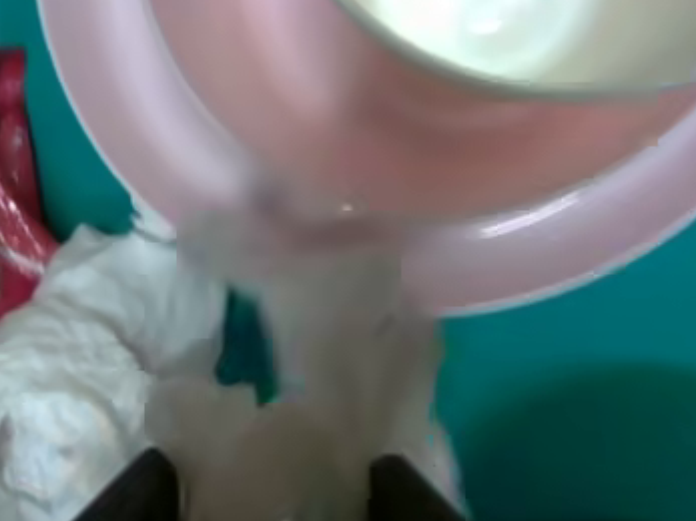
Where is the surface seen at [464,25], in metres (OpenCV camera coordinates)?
(0.028, -0.058, 0.163)

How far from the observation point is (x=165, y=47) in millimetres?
123

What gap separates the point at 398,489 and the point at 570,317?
105mm

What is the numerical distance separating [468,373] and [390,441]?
82 millimetres

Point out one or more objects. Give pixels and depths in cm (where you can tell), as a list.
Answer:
- pink plate (231, 151)
- crumpled napkin (51, 431): 12.8 cm
- teal tray (674, 351): 17.2 cm

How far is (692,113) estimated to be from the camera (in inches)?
6.03

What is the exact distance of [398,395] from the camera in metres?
0.107

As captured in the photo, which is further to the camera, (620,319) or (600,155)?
(620,319)

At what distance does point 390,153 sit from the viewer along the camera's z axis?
0.163 m

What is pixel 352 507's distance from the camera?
8.9 centimetres

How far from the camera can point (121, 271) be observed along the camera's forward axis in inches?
6.12

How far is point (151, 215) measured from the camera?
16.2 centimetres

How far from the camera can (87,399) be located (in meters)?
0.130

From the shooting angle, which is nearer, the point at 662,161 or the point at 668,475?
the point at 662,161

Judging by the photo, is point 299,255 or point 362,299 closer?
point 362,299

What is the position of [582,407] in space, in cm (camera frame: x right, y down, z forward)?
(6.0, 3.8, 17.5)

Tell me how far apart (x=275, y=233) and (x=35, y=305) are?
60mm
